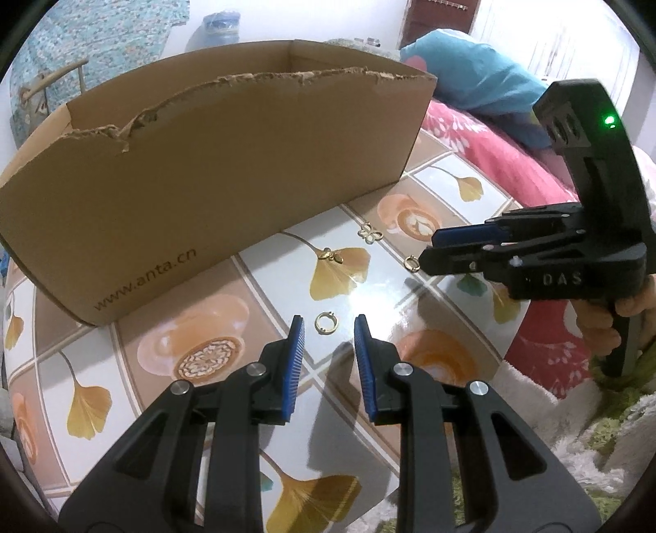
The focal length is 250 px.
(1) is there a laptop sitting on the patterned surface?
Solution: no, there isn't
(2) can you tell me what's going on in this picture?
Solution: a black gripper is held over a patterned surface with a few small gold-colored rings or earrings and a big cardboard box, while a hand holds another black gripper device on the right.
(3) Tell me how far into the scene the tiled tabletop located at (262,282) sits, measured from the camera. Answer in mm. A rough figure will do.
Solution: 146
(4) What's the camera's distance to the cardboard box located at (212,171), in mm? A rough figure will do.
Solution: 100
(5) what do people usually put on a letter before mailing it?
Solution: a postage stamp
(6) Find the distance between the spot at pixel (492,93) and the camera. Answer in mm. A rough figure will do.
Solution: 335
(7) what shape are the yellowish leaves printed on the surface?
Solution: fan-shaped
